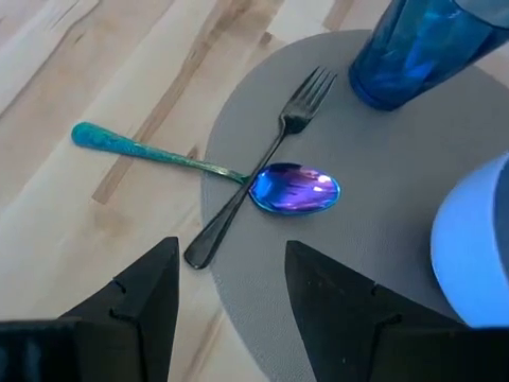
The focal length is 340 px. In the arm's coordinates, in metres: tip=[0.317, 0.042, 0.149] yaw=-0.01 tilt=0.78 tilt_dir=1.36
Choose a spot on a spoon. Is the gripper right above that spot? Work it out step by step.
Spoon: at (293, 190)
Going straight down, the gripper lands at: (181, 301)
Gap right in the picture ≈ 0.075 m
Gap up in the picture ≈ 0.076 m
Picture right, in the arm's axes = (cos(yaw), sin(yaw)) = (cos(-0.01), sin(-0.01)) = (1.000, -0.010)
Picture up, in the arm's axes = (-sin(yaw), cos(yaw)) = (0.010, 1.000)
Move = gap right * picture right + gap up * picture up = 0.075 * (1.000, -0.010) + 0.076 * (0.010, 1.000) = (0.076, 0.075) m
New position = tip + move = (0.317, 0.042) + (0.076, 0.075) = (0.393, 0.117) m
Distance to move = sqrt(0.076^2 + 0.075^2) = 0.107 m
Lined up (within 0.02 m)? 0.107 >= 0.02, so no
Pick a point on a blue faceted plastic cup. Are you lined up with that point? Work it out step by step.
Blue faceted plastic cup: at (434, 35)
Going straight down, the gripper lands at: (181, 301)
Gap right in the picture ≈ 0.156 m
Gap up in the picture ≈ 0.168 m
Picture right, in the arm's axes = (cos(yaw), sin(yaw)) = (cos(-0.01), sin(-0.01)) = (1.000, -0.010)
Picture up, in the arm's axes = (-sin(yaw), cos(yaw)) = (0.010, 1.000)
Move = gap right * picture right + gap up * picture up = 0.156 * (1.000, -0.010) + 0.168 * (0.010, 1.000) = (0.158, 0.166) m
New position = tip + move = (0.317, 0.042) + (0.158, 0.166) = (0.475, 0.208) m
Distance to move = sqrt(0.158^2 + 0.166^2) = 0.229 m
Lined up (within 0.02 m)? 0.229 >= 0.02, so no
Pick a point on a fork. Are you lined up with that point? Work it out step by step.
Fork: at (300, 109)
Going straight down, the gripper lands at: (181, 301)
Gap right in the picture ≈ 0.097 m
Gap up in the picture ≈ 0.163 m
Picture right, in the arm's axes = (cos(yaw), sin(yaw)) = (cos(-0.01), sin(-0.01)) = (1.000, -0.010)
Picture up, in the arm's axes = (-sin(yaw), cos(yaw)) = (0.010, 1.000)
Move = gap right * picture right + gap up * picture up = 0.097 * (1.000, -0.010) + 0.163 * (0.010, 1.000) = (0.099, 0.162) m
New position = tip + move = (0.317, 0.042) + (0.099, 0.162) = (0.416, 0.204) m
Distance to move = sqrt(0.099^2 + 0.162^2) = 0.190 m
Lined up (within 0.02 m)? 0.190 >= 0.02, so no
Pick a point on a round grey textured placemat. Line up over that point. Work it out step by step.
Round grey textured placemat: at (399, 154)
Going straight down, the gripper lands at: (181, 301)
Gap right in the picture ≈ 0.190 m
Gap up in the picture ≈ 0.129 m
Picture right, in the arm's axes = (cos(yaw), sin(yaw)) = (cos(-0.01), sin(-0.01)) = (1.000, -0.010)
Picture up, in the arm's axes = (-sin(yaw), cos(yaw)) = (0.010, 1.000)
Move = gap right * picture right + gap up * picture up = 0.190 * (1.000, -0.010) + 0.129 * (0.010, 1.000) = (0.191, 0.127) m
New position = tip + move = (0.317, 0.042) + (0.191, 0.127) = (0.508, 0.169) m
Distance to move = sqrt(0.191^2 + 0.127^2) = 0.229 m
Lined up already (within 0.02 m)? 0.229 >= 0.02, so no
